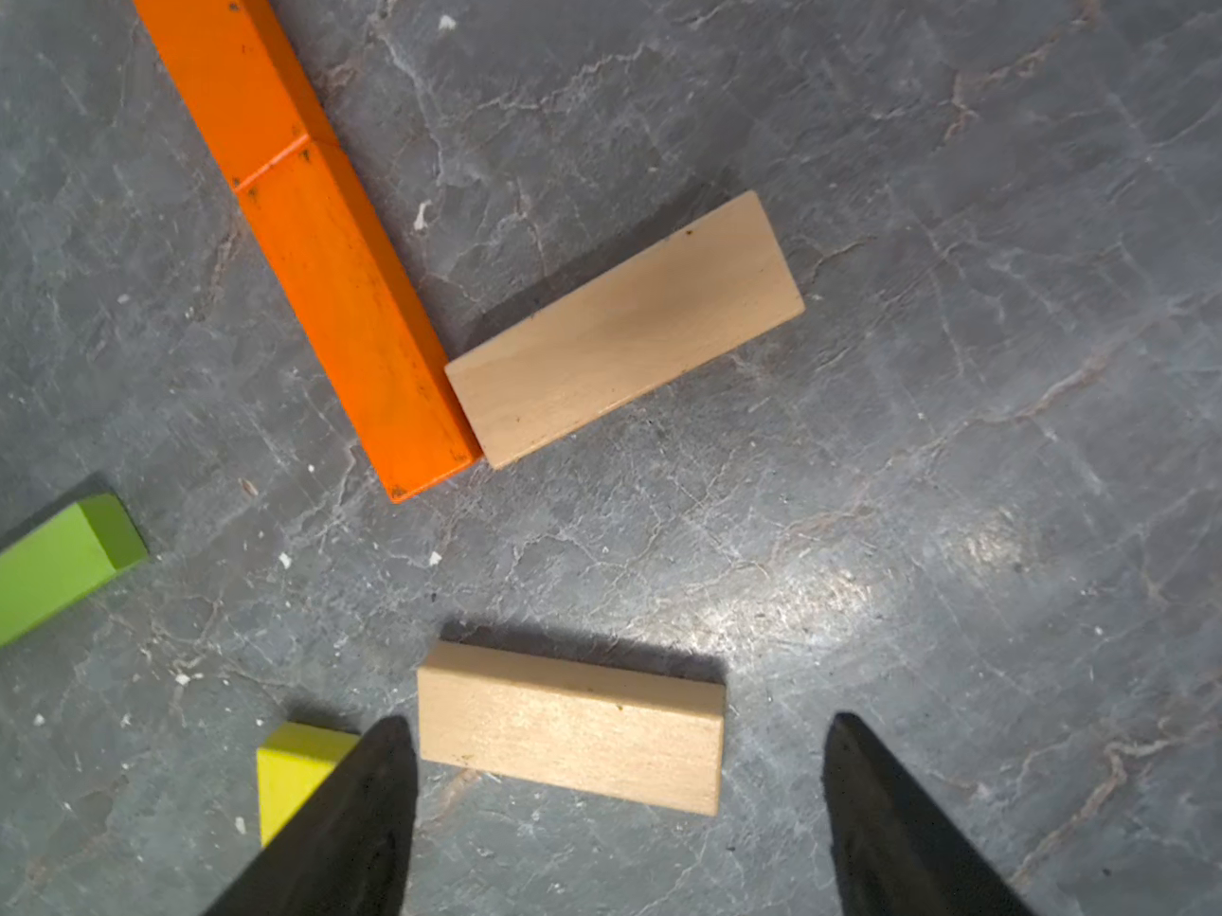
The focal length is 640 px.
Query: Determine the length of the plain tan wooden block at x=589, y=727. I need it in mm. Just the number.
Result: 90
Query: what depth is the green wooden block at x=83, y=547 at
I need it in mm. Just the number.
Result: 210
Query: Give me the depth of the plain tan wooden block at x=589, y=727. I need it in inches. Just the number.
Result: 7.2
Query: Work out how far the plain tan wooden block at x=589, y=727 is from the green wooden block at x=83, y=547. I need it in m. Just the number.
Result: 0.176
